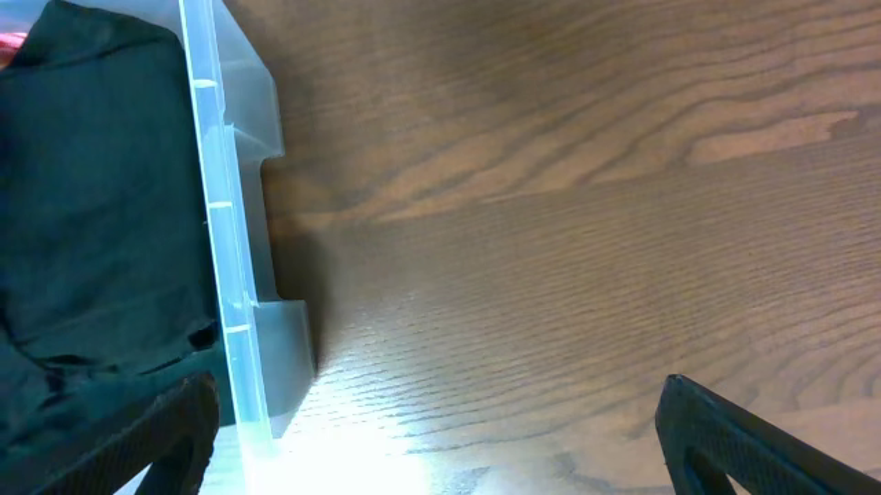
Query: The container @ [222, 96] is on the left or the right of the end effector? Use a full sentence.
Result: With the gripper as reference, the container @ [222, 96] sits to the left.
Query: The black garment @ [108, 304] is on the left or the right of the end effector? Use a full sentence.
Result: With the gripper as reference, the black garment @ [108, 304] sits to the left.
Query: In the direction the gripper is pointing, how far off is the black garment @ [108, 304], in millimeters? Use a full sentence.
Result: Projected onto the approach axis, the distance from the fingertips to the black garment @ [108, 304] comes to 127 millimeters.
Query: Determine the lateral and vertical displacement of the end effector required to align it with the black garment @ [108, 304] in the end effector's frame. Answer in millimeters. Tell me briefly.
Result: Move the gripper 175 millimeters left and 55 millimeters down.
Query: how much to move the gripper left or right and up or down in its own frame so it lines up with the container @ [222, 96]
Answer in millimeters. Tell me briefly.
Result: It's 92 millimeters left and 50 millimeters up.
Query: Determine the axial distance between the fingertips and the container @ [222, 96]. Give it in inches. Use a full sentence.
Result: The axial distance from the jaws to the container @ [222, 96] is 4.9 inches.
